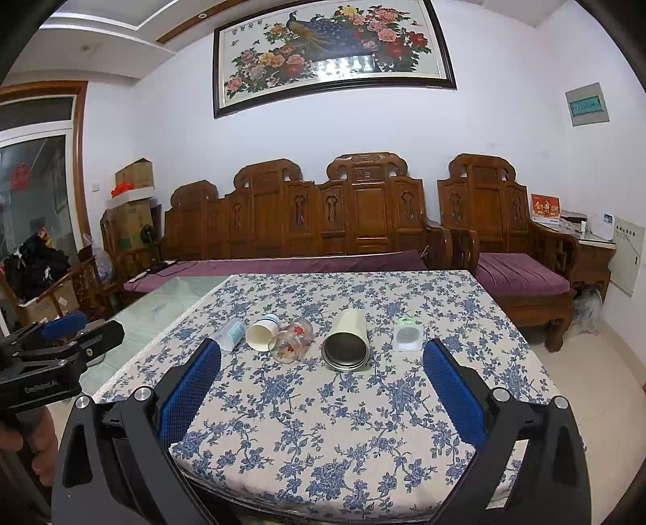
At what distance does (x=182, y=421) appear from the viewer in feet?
0.23

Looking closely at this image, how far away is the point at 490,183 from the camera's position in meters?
1.30

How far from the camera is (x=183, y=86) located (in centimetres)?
151.7

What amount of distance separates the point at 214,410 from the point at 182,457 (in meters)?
0.12

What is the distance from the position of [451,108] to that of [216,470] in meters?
2.00

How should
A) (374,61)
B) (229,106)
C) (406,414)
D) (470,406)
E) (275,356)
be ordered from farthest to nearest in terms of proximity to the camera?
(229,106), (374,61), (275,356), (406,414), (470,406)

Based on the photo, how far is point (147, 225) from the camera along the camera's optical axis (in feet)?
5.66

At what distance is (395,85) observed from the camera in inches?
49.84

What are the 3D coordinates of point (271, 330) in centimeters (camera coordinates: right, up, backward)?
(-11.0, -12.9, -53.0)

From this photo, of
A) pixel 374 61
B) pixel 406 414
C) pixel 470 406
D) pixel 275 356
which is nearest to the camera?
pixel 470 406

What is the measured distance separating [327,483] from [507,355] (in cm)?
43.7

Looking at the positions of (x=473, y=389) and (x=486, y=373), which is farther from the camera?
(x=486, y=373)

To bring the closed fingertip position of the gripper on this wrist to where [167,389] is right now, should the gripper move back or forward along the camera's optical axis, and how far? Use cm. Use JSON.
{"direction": "back", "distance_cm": 5.8}

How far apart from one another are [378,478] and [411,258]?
4.126 feet

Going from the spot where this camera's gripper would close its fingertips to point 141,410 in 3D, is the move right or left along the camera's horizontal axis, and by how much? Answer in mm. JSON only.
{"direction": "left", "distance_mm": 60}

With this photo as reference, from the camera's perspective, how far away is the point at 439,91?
1.21m

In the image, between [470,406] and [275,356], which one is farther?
[275,356]

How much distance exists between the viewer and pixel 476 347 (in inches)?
18.03

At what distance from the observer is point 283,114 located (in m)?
1.50

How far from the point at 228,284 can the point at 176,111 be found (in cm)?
189.6

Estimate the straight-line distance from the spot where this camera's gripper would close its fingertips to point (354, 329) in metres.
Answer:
0.34

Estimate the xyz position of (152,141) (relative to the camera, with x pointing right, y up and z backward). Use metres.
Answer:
(-1.647, 1.278, -1.757)

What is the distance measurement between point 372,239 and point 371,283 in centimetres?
74.7

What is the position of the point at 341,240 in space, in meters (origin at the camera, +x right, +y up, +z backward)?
(0.126, 0.206, -1.589)

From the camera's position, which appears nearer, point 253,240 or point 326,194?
point 326,194

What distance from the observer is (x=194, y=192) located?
1804mm

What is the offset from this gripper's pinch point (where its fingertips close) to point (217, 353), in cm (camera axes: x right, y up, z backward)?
(-5.1, -0.2, 2.1)
